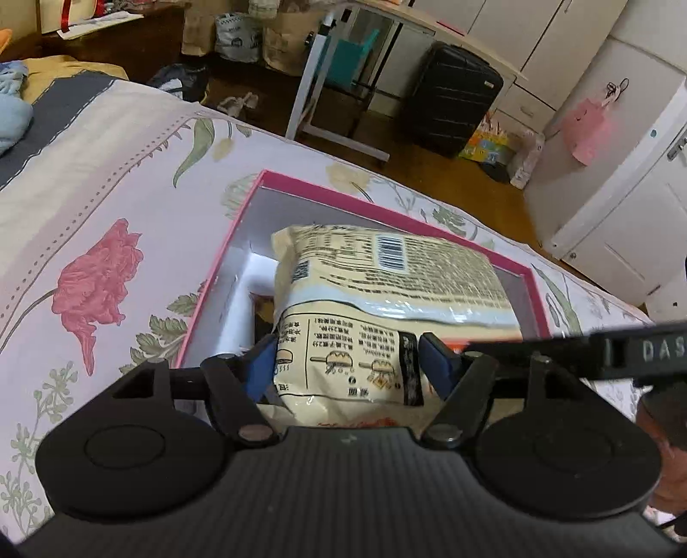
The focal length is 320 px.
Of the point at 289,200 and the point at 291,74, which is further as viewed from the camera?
the point at 291,74

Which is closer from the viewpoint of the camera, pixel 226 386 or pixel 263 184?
pixel 226 386

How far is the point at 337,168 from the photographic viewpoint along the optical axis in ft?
1.501

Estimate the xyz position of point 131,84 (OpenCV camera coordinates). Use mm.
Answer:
(-399, -332, 421)

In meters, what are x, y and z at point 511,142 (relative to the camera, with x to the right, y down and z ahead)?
(0.939, -0.700, 1.575)

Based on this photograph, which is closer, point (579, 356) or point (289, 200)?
point (579, 356)

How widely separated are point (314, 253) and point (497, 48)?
165.0 centimetres

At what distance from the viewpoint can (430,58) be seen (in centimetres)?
114.7

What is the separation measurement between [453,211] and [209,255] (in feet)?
1.234

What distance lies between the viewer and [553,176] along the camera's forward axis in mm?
1386

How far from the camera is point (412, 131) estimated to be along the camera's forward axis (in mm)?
1435

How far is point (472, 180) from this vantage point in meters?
1.496

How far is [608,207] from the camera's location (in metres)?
1.081

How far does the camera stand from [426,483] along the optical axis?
4.6cm

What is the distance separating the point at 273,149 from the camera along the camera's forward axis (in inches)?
17.52

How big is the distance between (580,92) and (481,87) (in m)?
0.678

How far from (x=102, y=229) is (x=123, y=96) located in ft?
0.999

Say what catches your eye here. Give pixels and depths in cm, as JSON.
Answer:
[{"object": "floral bedspread", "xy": [107, 193], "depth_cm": 30.9}, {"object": "large cream noodle packet", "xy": [387, 301], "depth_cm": 14.9}, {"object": "black suitcase", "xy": [451, 99], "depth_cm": 125.9}, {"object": "open pink-rimmed box", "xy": [231, 241], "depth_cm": 20.5}]
